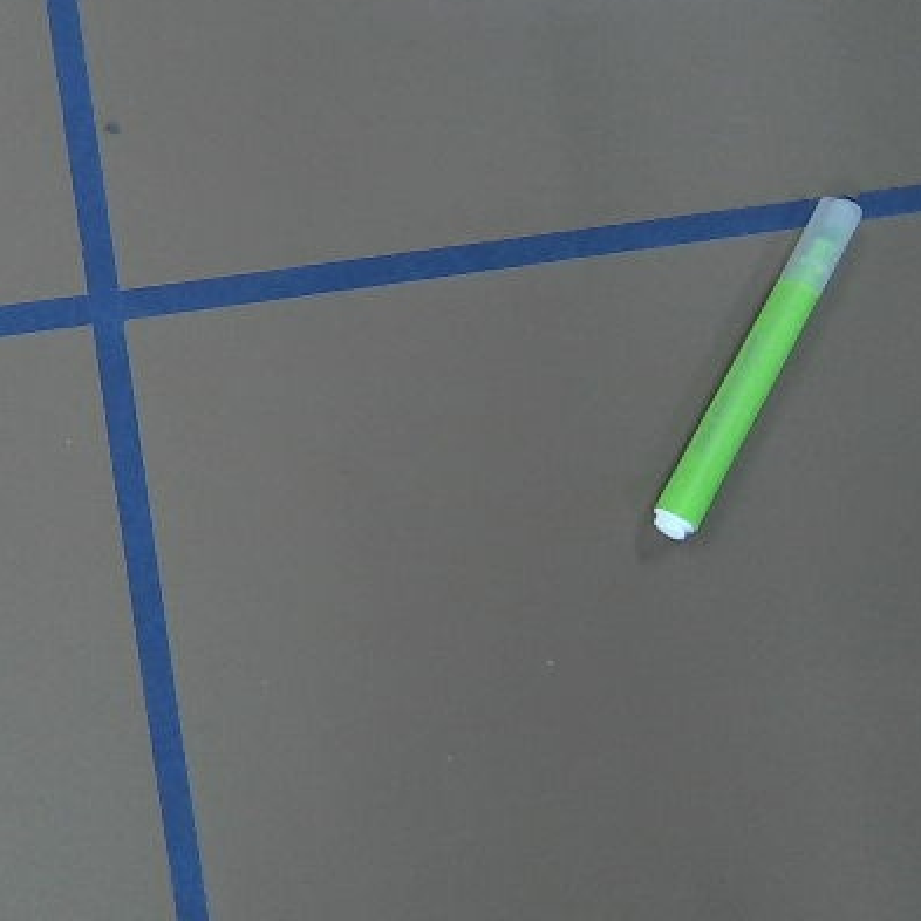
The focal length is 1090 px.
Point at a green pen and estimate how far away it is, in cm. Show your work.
Location: (753, 373)
Opposite edges: (666, 537), (844, 197)
Size in pixels = √((844 − 666)² + (537 − 197)²) = 384 px
Actual size ≈ 13.9 cm
Depth = focal length × actual size / size in pixels = 1090 × 13.9 / 384 = 39.5 cm
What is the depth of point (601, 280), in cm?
38.7
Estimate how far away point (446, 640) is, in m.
0.374
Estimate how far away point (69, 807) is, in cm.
35.6
